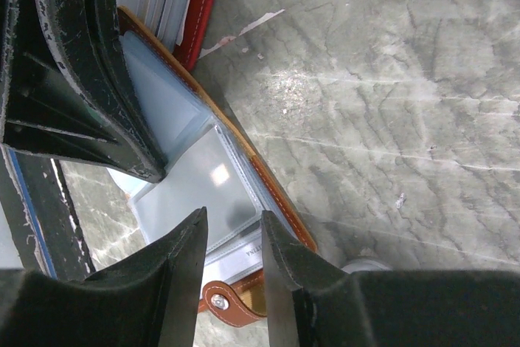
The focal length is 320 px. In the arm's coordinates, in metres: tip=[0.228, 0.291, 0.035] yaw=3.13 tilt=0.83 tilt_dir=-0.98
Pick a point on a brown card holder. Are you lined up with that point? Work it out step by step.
Brown card holder: at (238, 311)
Where the gripper would land if it went straight down: (247, 208)
Error right in the picture ≈ 0.002 m
Error up in the picture ≈ -0.051 m
Picture right, in the arm's axes = (cos(yaw), sin(yaw)) = (cos(3.13), sin(3.13)) = (-1.000, 0.012)
Picture up, in the arm's axes = (-sin(yaw), cos(yaw)) = (-0.012, -1.000)
Move = error right × picture right + error up × picture up = 0.002 × (-1.000, 0.012) + (-0.051) × (-0.012, -1.000) = (-0.001, 0.051) m
Target = tip + move = (0.228, 0.291) + (-0.001, 0.051) = (0.227, 0.342) m
Length of the move = √((-0.001)² + 0.051²) = 0.051 m
Lined up (within 0.02 m)? 0.051 ≥ 0.02, so no
